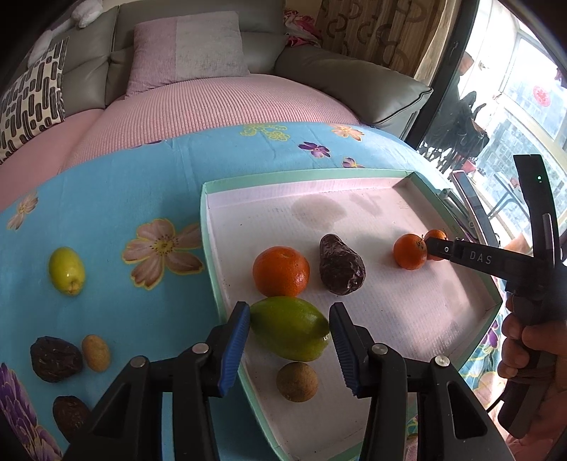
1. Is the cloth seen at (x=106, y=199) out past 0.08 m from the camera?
Yes.
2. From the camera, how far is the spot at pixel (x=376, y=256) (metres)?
0.198 m.
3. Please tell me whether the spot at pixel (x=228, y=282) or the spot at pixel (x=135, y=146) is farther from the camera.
The spot at pixel (x=135, y=146).
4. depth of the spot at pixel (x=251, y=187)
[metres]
0.198 m.
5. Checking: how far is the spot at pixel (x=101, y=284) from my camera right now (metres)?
0.132 m.
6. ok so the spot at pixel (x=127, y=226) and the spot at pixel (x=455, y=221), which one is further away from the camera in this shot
The spot at pixel (x=455, y=221).
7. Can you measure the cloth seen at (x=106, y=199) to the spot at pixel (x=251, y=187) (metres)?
0.173 m.
